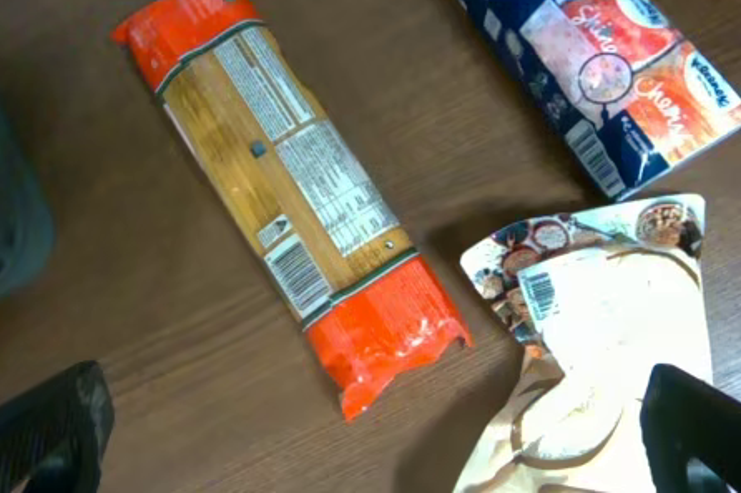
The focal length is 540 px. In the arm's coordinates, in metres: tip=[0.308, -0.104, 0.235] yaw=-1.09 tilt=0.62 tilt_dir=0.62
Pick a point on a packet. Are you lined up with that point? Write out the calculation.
Packet: at (372, 309)
Going straight down, the gripper lands at: (417, 325)
Offset right in the picture ≈ -0.025 m
Offset up in the picture ≈ 0.008 m
Picture right, in the arm's axes = (cos(yaw), sin(yaw)) = (cos(-1.09), sin(-1.09)) = (0.462, -0.887)
Picture up, in the arm's axes = (-sin(yaw), cos(yaw)) = (0.887, 0.462)
Move = offset right · picture right + offset up · picture up = -0.025 · (0.462, -0.887) + 0.008 · (0.887, 0.462) = (-0.004, 0.026) m
New position = tip + move = (0.308, -0.104) + (-0.004, 0.026) = (0.304, -0.078) m
Distance to move = √((-0.004)² + 0.026²) = 0.026 m
Lined up (within 0.02 m)? 0.026 ≥ 0.02, so no
